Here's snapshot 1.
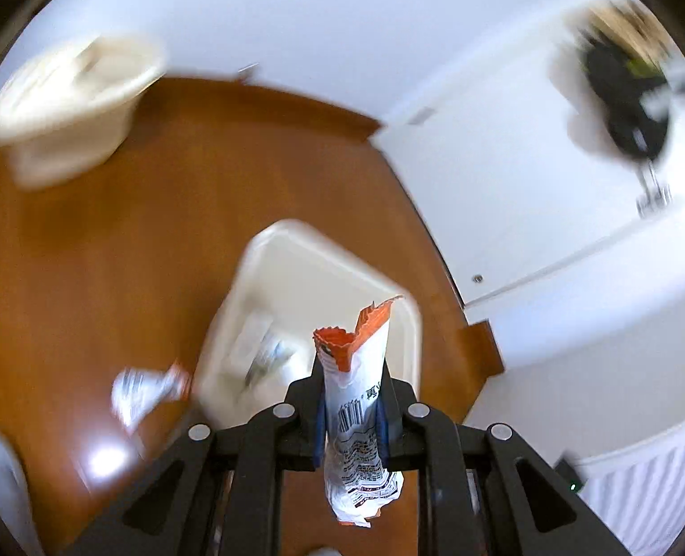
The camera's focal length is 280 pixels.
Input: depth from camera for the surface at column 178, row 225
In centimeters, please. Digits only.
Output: 45.9
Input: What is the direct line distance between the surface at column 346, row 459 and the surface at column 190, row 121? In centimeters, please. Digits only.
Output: 78.7
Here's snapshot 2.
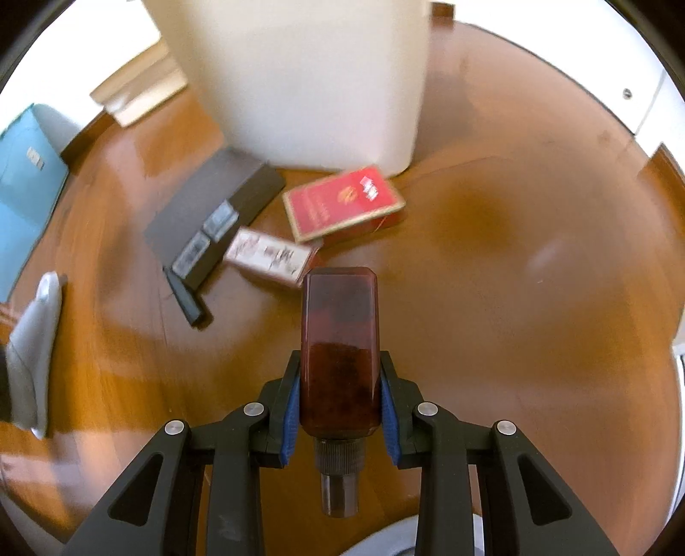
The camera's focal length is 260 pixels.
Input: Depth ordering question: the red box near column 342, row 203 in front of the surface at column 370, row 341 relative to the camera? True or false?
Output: False.
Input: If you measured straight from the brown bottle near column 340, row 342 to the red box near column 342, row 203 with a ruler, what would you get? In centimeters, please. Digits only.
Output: 12.3
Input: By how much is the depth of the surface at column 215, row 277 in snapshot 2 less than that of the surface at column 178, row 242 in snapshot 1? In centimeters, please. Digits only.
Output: 24.6
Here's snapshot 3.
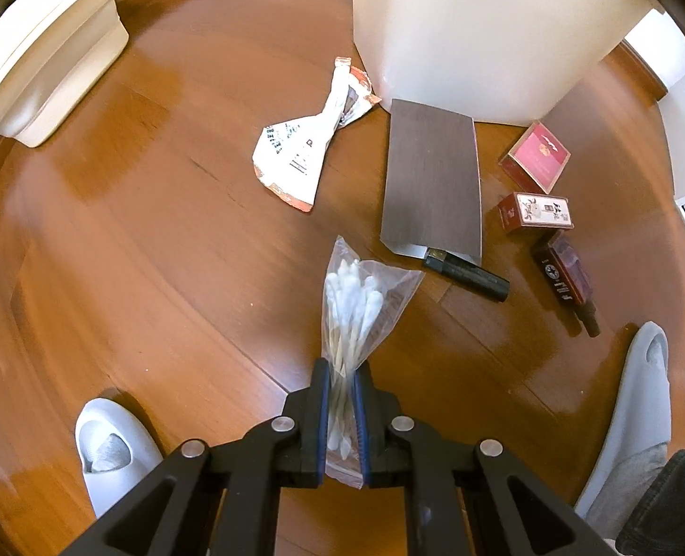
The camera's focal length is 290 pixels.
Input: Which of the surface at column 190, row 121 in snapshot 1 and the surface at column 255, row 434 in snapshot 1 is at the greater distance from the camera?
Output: surface at column 190, row 121 in snapshot 1
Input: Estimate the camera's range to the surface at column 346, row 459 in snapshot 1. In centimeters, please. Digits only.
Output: 8.2
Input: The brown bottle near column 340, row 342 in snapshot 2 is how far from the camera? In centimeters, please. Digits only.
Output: 10.2
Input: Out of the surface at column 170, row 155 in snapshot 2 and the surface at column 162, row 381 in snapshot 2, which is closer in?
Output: surface at column 162, row 381 in snapshot 2
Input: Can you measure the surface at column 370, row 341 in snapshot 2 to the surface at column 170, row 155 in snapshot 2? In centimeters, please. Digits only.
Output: 36.7
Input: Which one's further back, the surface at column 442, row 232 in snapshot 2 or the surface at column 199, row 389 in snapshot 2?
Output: surface at column 442, row 232 in snapshot 2
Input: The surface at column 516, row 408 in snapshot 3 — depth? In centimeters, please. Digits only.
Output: 22.2
